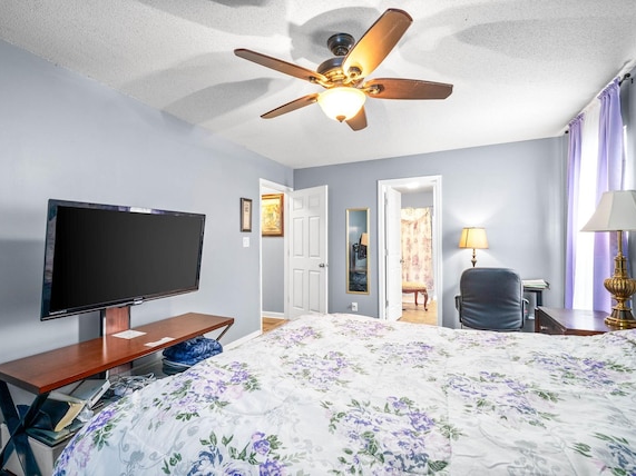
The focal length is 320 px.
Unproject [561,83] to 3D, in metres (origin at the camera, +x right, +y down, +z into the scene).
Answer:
(1.86, -1.18, 2.51)

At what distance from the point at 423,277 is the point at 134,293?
19.3 feet

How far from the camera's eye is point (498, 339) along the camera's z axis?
5.61 ft

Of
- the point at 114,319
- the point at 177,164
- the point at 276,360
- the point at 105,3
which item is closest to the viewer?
the point at 276,360

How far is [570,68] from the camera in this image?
2.29 m

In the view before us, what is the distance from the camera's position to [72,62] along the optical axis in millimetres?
2126

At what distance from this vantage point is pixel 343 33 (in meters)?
1.83

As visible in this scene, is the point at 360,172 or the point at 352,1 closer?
the point at 352,1

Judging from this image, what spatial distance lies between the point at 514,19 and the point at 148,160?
2.80 m

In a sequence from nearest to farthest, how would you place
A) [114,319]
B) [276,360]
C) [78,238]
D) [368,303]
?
[276,360], [78,238], [114,319], [368,303]

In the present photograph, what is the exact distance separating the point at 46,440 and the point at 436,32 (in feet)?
9.92

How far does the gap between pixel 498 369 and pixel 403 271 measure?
590cm

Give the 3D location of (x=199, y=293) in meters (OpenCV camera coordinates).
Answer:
(-1.22, 0.57, 3.28)

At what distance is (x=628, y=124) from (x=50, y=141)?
4034mm

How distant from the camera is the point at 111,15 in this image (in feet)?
5.48

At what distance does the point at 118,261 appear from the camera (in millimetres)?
2185

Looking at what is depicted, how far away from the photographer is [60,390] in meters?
1.94

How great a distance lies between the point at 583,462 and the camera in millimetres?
730

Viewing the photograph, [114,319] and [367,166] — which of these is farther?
[367,166]

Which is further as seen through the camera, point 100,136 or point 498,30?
point 100,136

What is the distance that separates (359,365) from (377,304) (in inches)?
134

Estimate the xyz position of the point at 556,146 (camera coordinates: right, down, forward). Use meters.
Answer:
(2.76, -1.07, 3.80)

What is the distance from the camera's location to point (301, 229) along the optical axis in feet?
16.3
